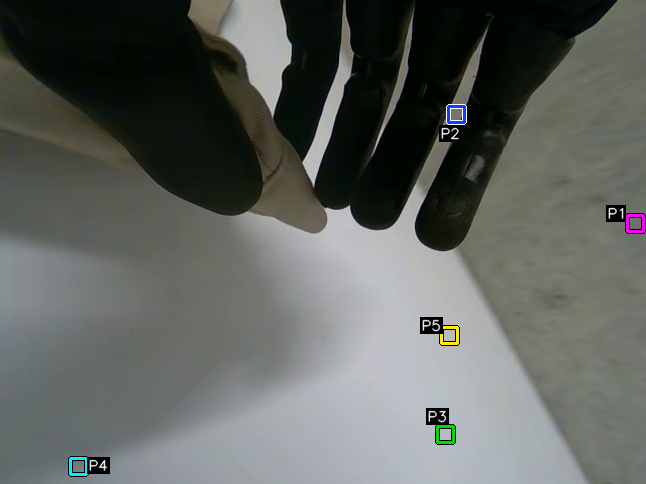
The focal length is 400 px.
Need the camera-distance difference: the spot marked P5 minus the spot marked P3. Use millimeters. ~95 mm.
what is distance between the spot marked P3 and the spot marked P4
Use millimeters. ~217 mm.
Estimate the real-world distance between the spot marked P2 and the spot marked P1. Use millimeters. ~251 mm.
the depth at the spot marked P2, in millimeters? ~551 mm.
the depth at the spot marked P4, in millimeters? ~109 mm.
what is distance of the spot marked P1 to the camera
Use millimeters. ~418 mm.
